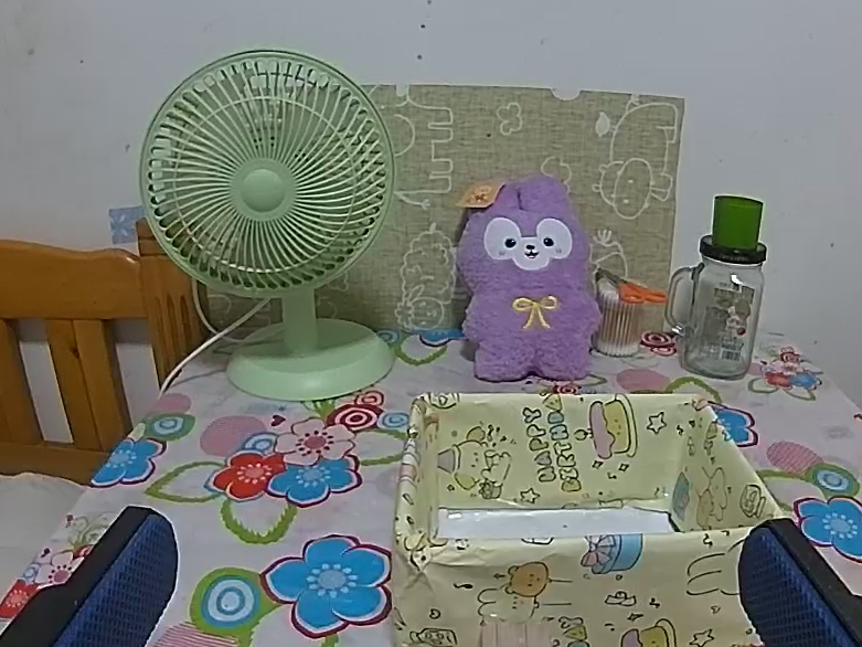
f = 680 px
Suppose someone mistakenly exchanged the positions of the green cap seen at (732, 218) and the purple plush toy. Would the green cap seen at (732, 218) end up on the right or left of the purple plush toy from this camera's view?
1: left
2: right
1
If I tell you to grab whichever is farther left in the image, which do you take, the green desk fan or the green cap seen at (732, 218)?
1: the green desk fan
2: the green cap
1
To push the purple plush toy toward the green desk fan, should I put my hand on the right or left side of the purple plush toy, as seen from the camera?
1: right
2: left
1
